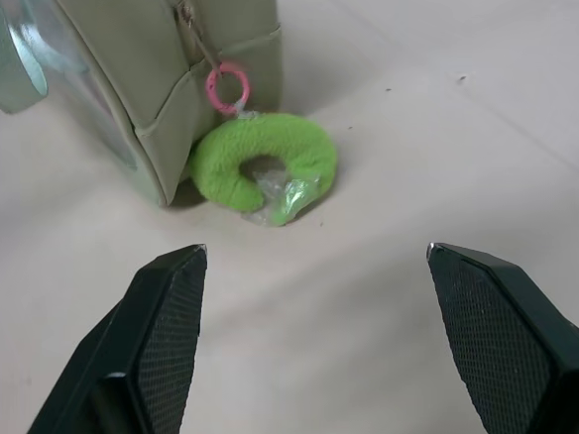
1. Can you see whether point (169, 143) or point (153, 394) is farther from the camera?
point (169, 143)
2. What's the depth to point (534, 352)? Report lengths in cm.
about 6.4 centimetres
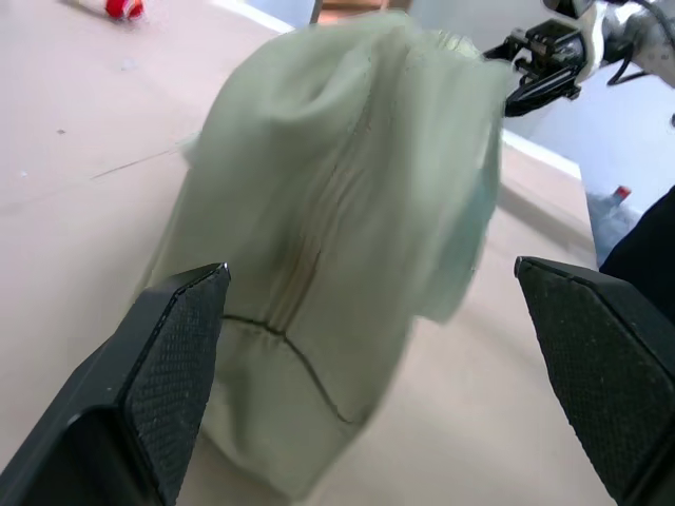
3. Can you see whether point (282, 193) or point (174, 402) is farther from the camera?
point (282, 193)
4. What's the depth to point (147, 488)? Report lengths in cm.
about 6.2 centimetres
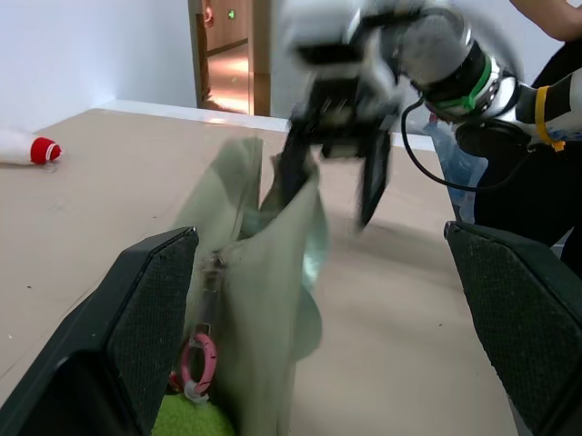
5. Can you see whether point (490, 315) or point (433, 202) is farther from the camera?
point (433, 202)
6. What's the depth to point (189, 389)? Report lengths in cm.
about 15.1 centimetres
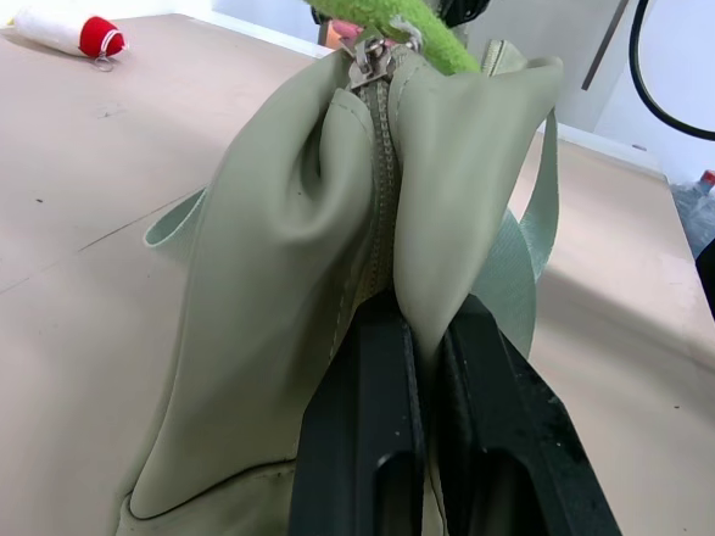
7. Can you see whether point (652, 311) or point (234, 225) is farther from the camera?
point (652, 311)
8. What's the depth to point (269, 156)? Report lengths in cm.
about 8.5 centimetres
